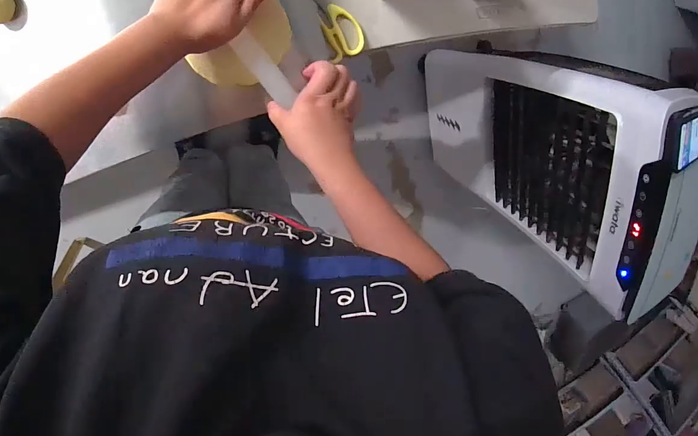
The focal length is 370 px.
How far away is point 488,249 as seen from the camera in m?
1.830

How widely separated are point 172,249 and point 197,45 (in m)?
0.218

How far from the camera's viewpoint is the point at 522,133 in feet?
2.717

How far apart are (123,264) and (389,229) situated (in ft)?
0.910

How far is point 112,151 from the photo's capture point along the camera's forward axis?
38.1 centimetres

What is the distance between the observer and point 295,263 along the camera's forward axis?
211 mm

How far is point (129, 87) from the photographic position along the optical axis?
257 mm

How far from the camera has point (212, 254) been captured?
0.181 metres

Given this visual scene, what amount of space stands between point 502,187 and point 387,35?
2.148 ft

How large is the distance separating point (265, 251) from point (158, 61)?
20.8 centimetres

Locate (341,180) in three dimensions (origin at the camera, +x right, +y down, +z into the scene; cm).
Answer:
(-0.7, -3.7, 37.4)

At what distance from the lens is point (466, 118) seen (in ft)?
3.439

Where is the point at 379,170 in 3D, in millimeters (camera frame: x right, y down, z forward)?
(117, -176, 1368)

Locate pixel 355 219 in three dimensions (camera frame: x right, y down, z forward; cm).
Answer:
(0.7, 0.2, 37.7)

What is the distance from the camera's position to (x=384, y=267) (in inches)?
9.10

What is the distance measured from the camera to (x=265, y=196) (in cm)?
97.0

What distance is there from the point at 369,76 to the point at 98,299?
1.229 m
